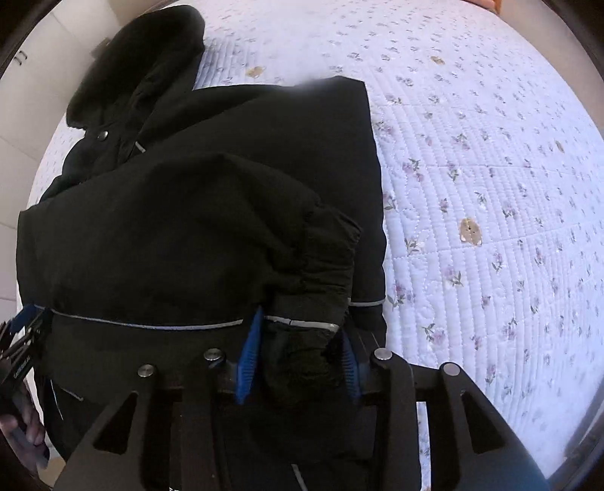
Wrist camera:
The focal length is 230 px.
Camera distance of the sleeve cuff at [298, 340]? -> 9.3 centimeters
The jacket at [188, 226] is how far from the camera? -> 10.8 centimeters
Estimate the camera's range to the surface at [285, 255]. -> 10.2 centimeters
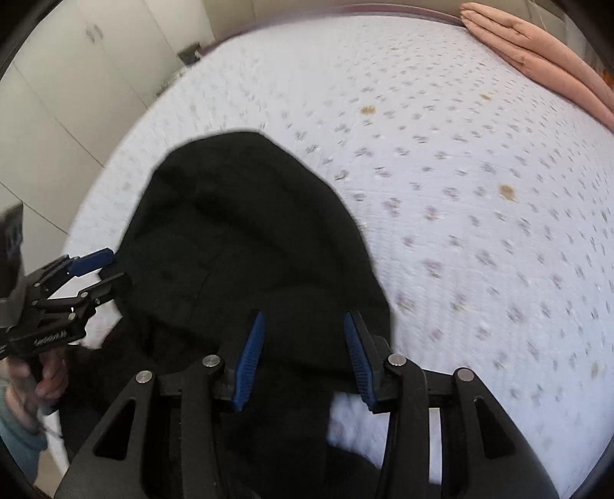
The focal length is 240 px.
Camera distance of the hoodie at [237, 237]? -> 18.0 centimeters
The surface at [209, 86] is how far from the camera? -> 40.1 centimeters
Estimate the camera's range to the surface at [469, 276]. -> 13.3 centimeters
